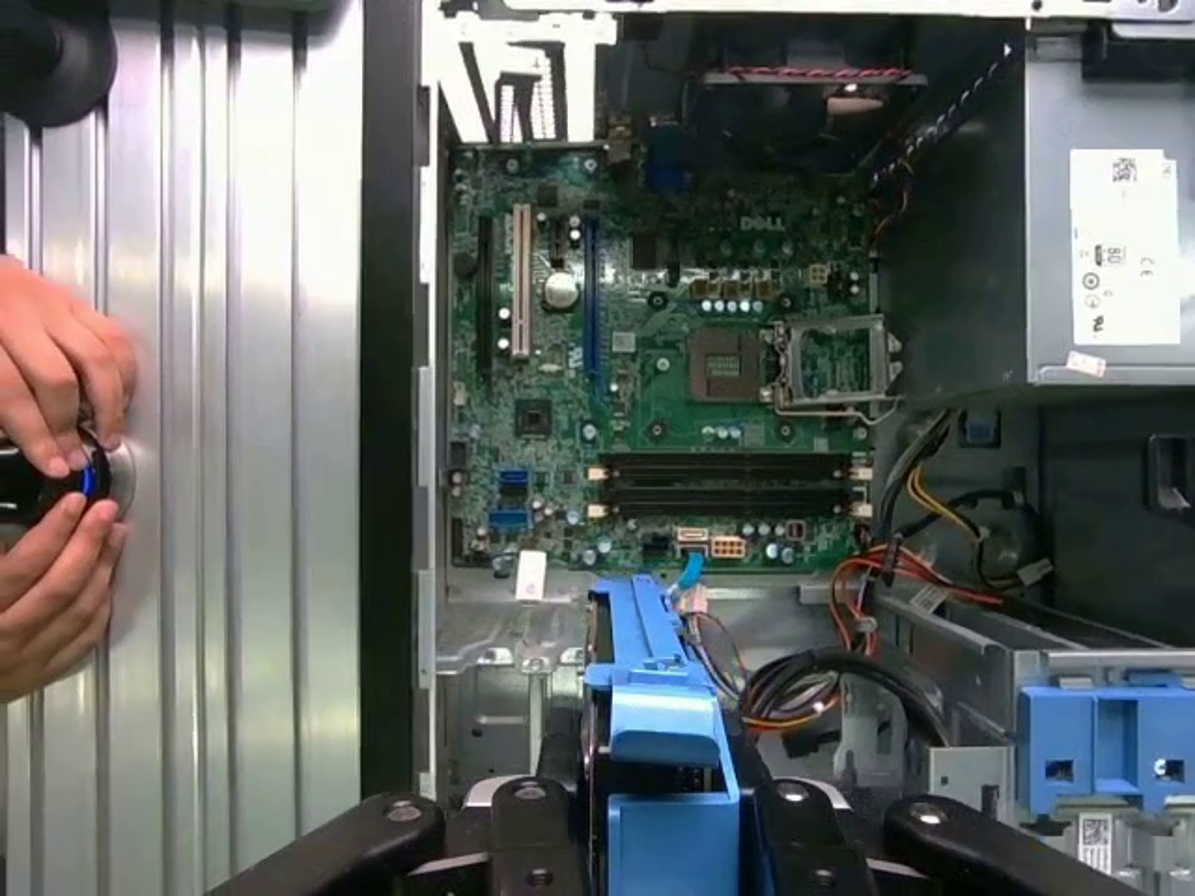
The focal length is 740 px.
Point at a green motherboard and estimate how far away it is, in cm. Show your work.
Location: (661, 355)
Opposite edges: (666, 195), (666, 564)
Apparent size = 564 − 195 = 369 px
Physical size ≈ 21.5 cm
Depth = focal length × physical size / apparent size = 740 × 21.5 / 369 = 43.1 cm
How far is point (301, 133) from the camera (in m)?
0.44
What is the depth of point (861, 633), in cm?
41.0
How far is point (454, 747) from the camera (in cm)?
44.0
